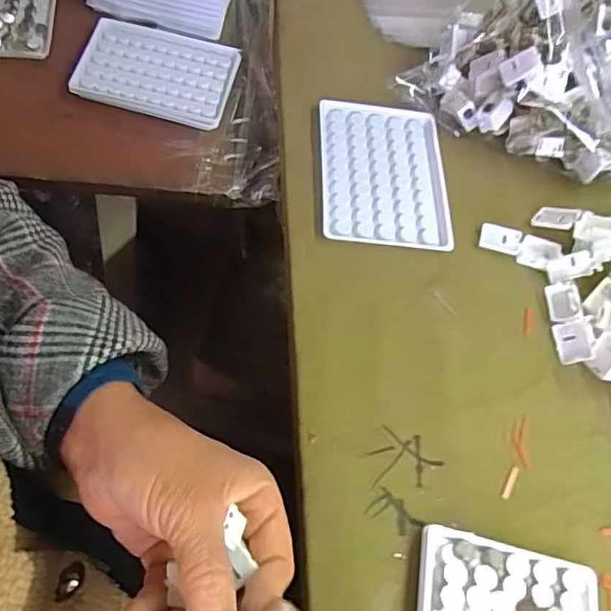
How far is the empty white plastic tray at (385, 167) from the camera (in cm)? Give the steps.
Edge pixels: (385, 106), (385, 245)
Real span ≈ 10.4 cm
Span in pixels = 245 - 106 = 139 px
Focal length ≈ 580 px
Distance = focal length · real span / span in pixels = 580 · 10.4 / 139 = 43.4 cm
